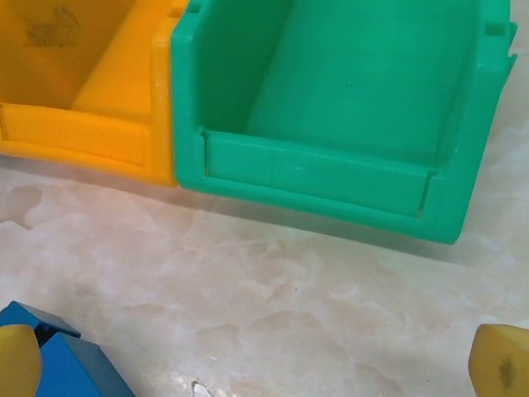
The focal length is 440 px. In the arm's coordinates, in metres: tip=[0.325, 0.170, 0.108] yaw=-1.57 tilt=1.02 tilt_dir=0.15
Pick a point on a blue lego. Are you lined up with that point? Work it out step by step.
Blue lego: at (74, 390)
Spot straight below the gripper: (312, 394)
Gap right in the picture ≈ -0.086 m
Gap up in the picture ≈ 0.000 m
Picture right, in the arm's axes = (cos(yaw), sin(yaw)) = (cos(-1.57), sin(-1.57)) = (0.001, -1.000)
Picture up, in the arm's axes = (-sin(yaw), cos(yaw)) = (1.000, 0.001)
Move = gap right * picture right + gap up * picture up = -0.086 * (0.001, -1.000) + 0.000 * (1.000, 0.001) = (0.000, 0.086) m
Target = tip + move = (0.325, 0.170) + (0.000, 0.086) = (0.325, 0.256) m
Distance to move = sqrt(0.000^2 + 0.086^2) = 0.086 m
Lined up (within 0.02 m)? 0.086 >= 0.02, so no
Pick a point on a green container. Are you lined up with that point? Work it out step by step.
Green container: at (366, 76)
Spot straight below the gripper: (312, 394)
Gap right in the picture ≈ 0.041 m
Gap up in the picture ≈ 0.157 m
Picture right, in the arm's axes = (cos(yaw), sin(yaw)) = (cos(-1.57), sin(-1.57)) = (0.001, -1.000)
Picture up, in the arm's axes = (-sin(yaw), cos(yaw)) = (1.000, 0.001)
Move = gap right * picture right + gap up * picture up = 0.041 * (0.001, -1.000) + 0.157 * (1.000, 0.001) = (0.157, -0.041) m
Target = tip + move = (0.325, 0.170) + (0.157, -0.041) = (0.482, 0.129) m
Distance to move = sqrt(0.157^2 + (-0.041)^2) = 0.162 m
Lined up (within 0.02 m)? 0.162 >= 0.02, so no
